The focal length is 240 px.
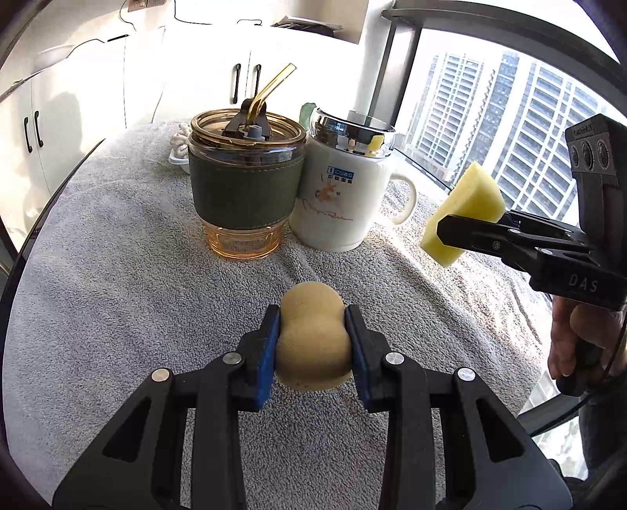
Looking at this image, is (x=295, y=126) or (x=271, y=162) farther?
(x=295, y=126)

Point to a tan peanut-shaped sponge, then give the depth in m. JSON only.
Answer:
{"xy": [312, 339], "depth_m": 0.094}

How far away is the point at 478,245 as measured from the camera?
0.12 meters

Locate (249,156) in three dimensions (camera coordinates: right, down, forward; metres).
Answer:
(-0.037, -0.057, 0.135)

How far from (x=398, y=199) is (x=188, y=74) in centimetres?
66.2

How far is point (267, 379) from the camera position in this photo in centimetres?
7.9

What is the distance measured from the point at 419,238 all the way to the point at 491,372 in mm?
182

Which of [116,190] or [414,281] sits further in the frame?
[116,190]

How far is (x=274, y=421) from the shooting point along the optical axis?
0.385 ft

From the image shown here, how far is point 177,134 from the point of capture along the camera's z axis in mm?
265

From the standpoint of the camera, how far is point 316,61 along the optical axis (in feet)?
1.99

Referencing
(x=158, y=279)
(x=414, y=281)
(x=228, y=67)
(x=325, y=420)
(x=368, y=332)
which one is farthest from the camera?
(x=228, y=67)

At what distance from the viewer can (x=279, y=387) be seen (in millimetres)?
134

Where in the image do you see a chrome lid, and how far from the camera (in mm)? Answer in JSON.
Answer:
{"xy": [341, 135], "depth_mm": 166}

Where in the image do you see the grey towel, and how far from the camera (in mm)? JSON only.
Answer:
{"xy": [118, 275], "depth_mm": 163}

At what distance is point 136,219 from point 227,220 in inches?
5.71

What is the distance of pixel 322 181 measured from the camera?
0.19 meters

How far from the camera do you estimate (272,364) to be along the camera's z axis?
8.9cm

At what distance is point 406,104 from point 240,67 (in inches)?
23.86

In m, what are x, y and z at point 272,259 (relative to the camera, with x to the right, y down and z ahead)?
(-0.035, 0.008, 0.213)
